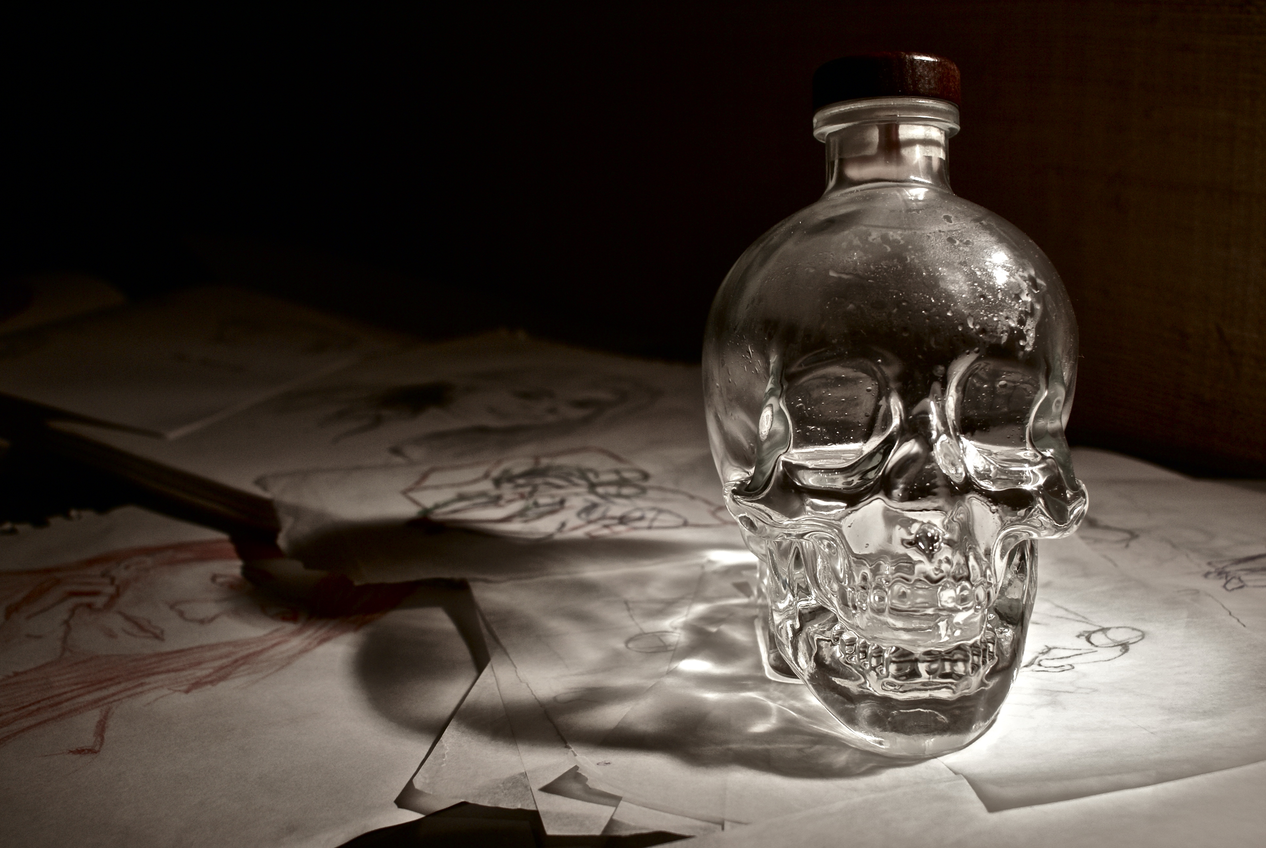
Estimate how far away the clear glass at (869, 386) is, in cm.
45.5
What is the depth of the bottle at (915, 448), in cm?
45.5
